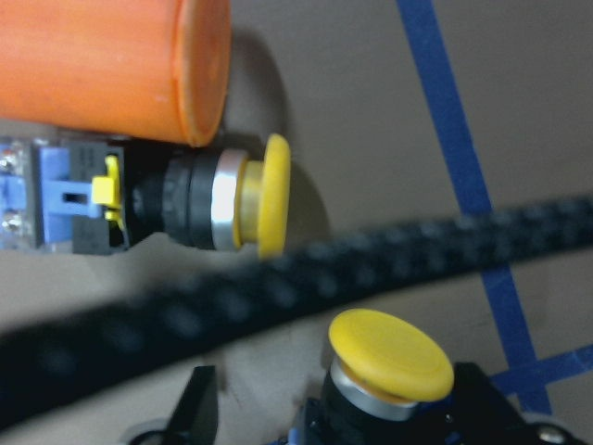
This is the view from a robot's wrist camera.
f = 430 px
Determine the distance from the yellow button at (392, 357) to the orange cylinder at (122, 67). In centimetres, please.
Just about 10 centimetres.
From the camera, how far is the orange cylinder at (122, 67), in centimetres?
9 centimetres, roughly.
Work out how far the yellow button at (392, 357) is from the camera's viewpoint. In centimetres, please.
It's roughly 12 centimetres from the lens.
